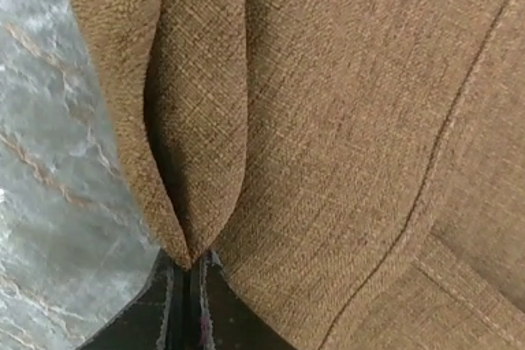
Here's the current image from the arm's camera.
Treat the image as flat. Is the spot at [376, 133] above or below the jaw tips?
above

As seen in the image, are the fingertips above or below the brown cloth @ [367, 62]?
below

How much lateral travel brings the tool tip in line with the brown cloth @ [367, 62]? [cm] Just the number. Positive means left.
-4.9

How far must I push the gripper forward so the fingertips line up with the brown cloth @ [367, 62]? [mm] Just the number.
38

